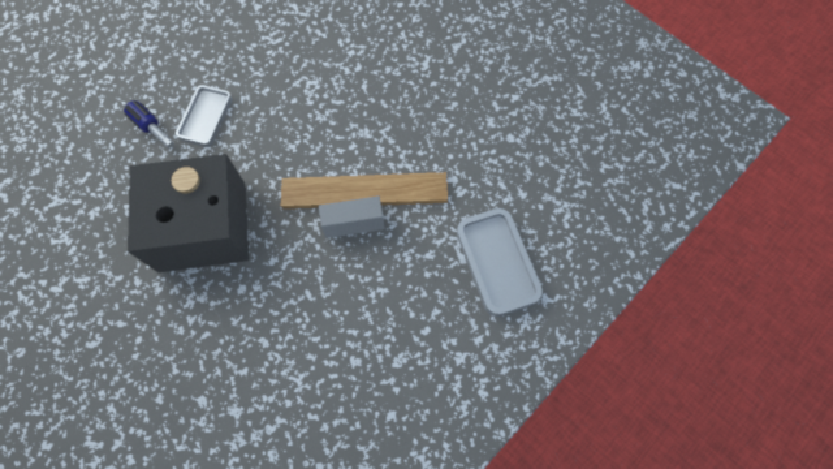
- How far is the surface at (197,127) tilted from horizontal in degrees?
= 0
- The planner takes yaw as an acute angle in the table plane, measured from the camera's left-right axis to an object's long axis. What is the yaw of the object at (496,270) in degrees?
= 71
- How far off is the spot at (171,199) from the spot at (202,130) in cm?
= 14.3
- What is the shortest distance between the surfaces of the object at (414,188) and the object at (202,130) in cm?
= 10.3
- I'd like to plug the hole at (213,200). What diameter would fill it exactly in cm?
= 1.2
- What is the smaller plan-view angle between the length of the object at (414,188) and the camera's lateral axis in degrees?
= 2
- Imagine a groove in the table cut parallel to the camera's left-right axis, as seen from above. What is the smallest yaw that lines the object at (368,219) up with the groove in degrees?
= 10
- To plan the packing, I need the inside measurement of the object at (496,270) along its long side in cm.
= 10.2
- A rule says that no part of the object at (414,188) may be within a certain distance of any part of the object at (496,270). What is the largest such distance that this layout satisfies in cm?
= 3.1
